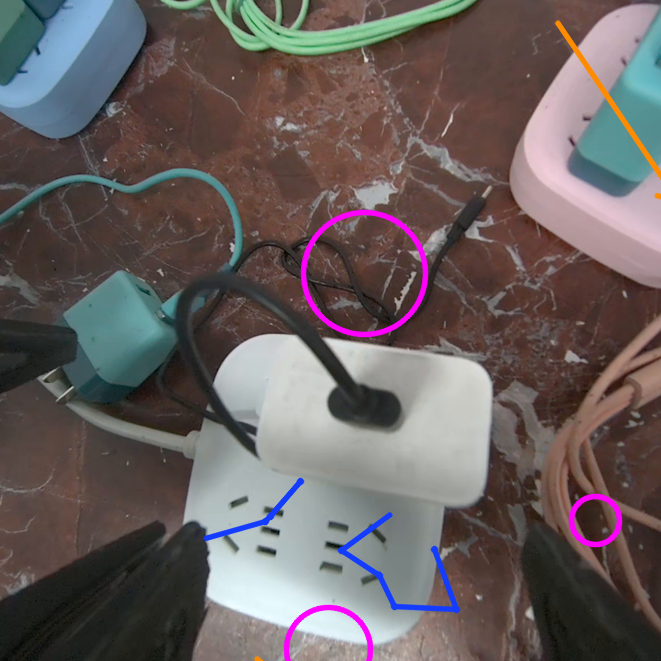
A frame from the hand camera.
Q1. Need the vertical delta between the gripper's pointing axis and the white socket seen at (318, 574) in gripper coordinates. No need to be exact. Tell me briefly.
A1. Target offset 5 centimeters down.

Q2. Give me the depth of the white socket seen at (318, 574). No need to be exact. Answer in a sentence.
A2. It's about 14 centimeters away.

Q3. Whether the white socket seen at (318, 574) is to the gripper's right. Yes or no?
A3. No

